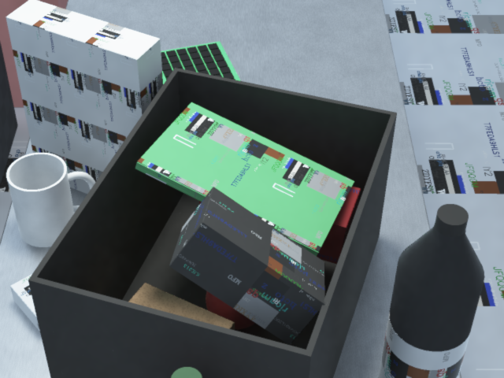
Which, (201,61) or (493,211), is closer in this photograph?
(201,61)

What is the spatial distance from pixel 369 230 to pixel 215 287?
29.9cm

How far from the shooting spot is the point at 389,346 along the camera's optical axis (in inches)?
39.16

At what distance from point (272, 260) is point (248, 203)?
5.60 inches

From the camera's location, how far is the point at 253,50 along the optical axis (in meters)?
1.64

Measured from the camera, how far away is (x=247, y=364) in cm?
90.5

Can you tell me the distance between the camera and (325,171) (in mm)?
1141

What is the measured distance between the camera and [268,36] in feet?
5.49

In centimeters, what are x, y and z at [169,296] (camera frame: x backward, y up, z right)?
(-113.9, -13.4, -10.3)

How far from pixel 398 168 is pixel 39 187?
0.54 meters

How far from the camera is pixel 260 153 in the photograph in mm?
1128

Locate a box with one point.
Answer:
(81, 83)

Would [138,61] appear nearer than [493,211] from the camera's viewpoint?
Yes

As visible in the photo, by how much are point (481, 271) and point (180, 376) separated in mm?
318

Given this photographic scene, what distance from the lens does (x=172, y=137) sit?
3.601ft

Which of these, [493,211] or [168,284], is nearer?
[168,284]

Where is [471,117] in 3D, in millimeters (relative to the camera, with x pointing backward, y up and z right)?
(-2732, 213, 656)

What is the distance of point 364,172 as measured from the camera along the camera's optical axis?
3.998ft
